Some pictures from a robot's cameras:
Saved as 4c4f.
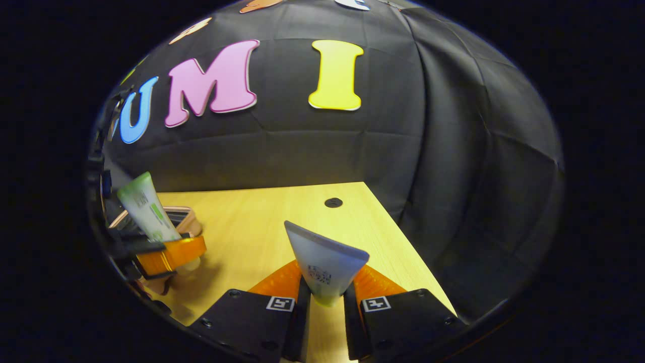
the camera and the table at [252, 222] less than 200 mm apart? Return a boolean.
false

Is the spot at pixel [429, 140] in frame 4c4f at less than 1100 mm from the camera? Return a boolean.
true

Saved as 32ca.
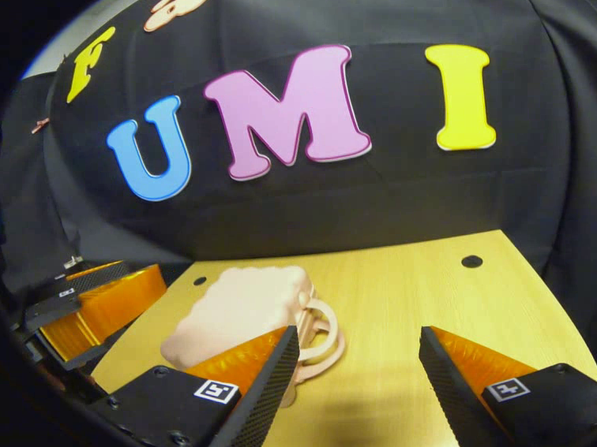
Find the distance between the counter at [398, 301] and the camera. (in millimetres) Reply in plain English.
Around 498 mm.

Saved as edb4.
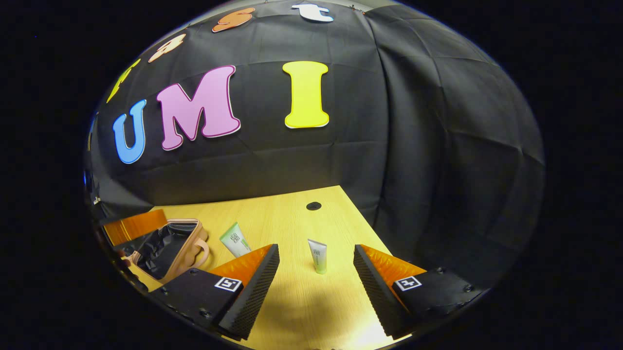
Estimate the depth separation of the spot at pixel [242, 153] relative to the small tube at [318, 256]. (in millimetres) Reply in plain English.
Roughly 281 mm farther from the camera.

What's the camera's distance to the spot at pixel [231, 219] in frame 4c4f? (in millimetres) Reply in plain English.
The depth is 405 mm.

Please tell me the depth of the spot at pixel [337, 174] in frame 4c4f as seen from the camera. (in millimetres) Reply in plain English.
580 mm from the camera.

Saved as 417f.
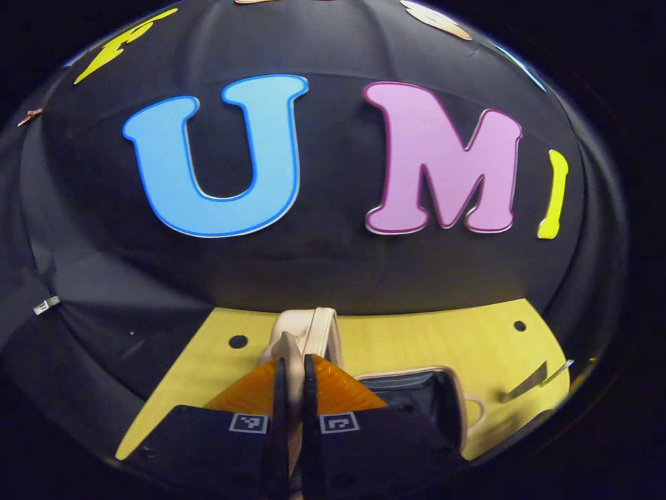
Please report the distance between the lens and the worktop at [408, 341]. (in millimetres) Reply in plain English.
Roughly 531 mm.

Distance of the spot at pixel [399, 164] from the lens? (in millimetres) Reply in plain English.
About 336 mm from the camera.

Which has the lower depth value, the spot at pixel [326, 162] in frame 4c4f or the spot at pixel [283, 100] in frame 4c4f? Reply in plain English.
The spot at pixel [283, 100] in frame 4c4f is closer.

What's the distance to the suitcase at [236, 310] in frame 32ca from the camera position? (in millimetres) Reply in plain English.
About 392 mm from the camera.

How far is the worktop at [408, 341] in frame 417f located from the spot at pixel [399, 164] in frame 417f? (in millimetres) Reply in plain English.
Close to 484 mm.

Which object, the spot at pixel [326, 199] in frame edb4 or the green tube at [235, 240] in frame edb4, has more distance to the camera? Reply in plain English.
The spot at pixel [326, 199] in frame edb4 is farther.

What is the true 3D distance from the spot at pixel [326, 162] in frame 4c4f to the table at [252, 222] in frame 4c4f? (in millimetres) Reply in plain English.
Roughly 321 mm.

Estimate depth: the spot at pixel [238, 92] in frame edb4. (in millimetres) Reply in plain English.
The camera is 411 mm from the spot at pixel [238, 92] in frame edb4.

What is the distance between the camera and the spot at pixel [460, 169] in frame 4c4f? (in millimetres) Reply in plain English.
Roughly 424 mm from the viewpoint.

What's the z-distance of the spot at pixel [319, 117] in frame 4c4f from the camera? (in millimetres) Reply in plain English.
The depth is 451 mm.

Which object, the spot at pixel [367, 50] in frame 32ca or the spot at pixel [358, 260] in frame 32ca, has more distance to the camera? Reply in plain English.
Probably the spot at pixel [358, 260] in frame 32ca.

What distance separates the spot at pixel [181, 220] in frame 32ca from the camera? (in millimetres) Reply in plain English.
Around 738 mm.

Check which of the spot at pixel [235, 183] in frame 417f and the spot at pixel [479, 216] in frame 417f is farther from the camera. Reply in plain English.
My answer is the spot at pixel [479, 216] in frame 417f.

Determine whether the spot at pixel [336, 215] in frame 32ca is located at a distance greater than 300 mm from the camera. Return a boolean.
true

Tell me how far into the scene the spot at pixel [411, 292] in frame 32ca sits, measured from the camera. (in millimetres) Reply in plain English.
The spot at pixel [411, 292] in frame 32ca sits about 508 mm away.

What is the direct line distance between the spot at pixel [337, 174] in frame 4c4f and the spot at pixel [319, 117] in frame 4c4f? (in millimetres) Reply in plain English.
About 236 mm.

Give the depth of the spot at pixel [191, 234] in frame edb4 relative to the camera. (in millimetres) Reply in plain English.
Roughly 310 mm from the viewpoint.

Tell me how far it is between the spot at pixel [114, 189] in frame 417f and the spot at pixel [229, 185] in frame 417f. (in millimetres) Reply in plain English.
286 mm

